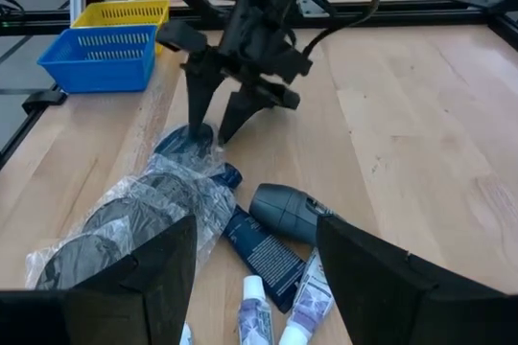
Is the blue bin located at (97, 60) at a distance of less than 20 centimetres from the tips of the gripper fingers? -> no
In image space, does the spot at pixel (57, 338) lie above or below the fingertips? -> below
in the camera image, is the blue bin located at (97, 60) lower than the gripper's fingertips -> no
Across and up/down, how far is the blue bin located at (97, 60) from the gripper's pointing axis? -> left 18.6 centimetres, up 5.3 centimetres
